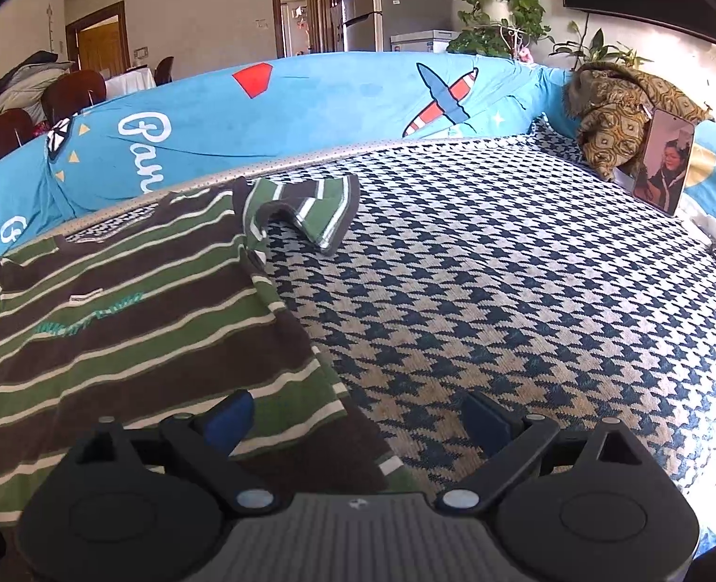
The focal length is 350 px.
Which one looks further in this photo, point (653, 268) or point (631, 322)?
point (653, 268)

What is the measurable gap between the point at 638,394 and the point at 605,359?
3.2cm

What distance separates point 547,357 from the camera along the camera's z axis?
176mm

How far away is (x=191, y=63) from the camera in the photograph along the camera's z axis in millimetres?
3046

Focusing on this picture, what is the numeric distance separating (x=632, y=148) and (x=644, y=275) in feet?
0.947

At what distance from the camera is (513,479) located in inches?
2.29

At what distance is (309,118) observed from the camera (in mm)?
478

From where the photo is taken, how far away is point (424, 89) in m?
0.512

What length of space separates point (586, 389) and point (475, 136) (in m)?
0.522

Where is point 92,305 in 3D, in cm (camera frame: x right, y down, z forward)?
(-23.8, 0.9, 24.8)

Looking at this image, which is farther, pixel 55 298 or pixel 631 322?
pixel 55 298

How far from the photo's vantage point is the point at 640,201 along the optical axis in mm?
358

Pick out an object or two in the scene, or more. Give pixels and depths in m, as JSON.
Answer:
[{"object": "houndstooth bedspread", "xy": [518, 293], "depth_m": 0.227}, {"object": "blue printed quilt", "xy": [306, 110], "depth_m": 0.473}]

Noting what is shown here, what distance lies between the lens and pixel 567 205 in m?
0.339

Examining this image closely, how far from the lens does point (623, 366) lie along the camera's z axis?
16.5 cm

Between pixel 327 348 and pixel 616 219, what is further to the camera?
pixel 616 219

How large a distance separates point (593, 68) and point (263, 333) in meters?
0.661

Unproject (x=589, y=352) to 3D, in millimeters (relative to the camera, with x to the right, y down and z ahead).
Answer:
(142, 35, 178)
